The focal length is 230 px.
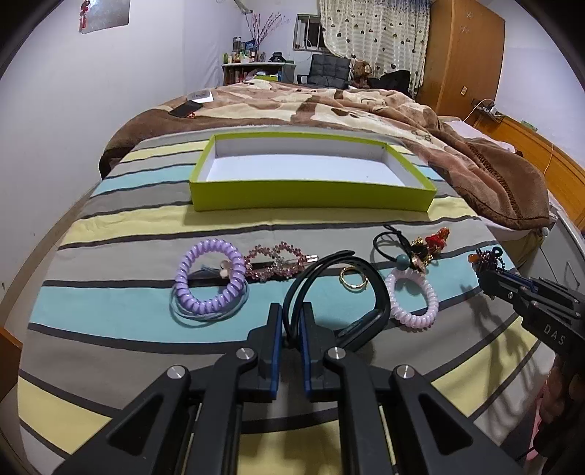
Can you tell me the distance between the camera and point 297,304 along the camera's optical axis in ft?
0.39

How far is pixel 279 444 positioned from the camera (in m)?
0.09

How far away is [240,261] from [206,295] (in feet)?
0.12

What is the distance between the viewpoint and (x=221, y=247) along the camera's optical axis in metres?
0.15

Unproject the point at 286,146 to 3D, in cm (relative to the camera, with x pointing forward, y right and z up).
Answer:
(31.4, -0.4, 15.7)

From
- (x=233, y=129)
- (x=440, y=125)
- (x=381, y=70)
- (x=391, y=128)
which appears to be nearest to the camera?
(x=233, y=129)

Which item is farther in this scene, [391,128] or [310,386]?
[391,128]

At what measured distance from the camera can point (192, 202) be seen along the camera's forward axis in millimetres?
220

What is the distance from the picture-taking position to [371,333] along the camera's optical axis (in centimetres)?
11.0

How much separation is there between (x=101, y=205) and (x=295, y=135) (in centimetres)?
29.5

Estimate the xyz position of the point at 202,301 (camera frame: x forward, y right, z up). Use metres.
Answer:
(0.146, -0.060, -0.035)

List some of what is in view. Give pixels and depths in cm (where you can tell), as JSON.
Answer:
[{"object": "pink crystal clip", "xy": [274, 259], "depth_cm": 17.0}, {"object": "gold ring", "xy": [354, 280]}, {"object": "black wristband", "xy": [369, 289]}, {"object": "empty lime-green box", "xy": [311, 194], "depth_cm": 21.5}, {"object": "pink coil tie", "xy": [413, 300]}, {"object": "brown blanket", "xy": [421, 121], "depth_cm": 95.1}]

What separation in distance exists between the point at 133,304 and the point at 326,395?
148 millimetres

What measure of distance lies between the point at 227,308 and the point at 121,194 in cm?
22.6

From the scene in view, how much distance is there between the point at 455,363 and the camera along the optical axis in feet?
0.38

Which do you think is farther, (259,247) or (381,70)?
(381,70)

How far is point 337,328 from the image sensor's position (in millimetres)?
140

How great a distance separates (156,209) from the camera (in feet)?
0.69
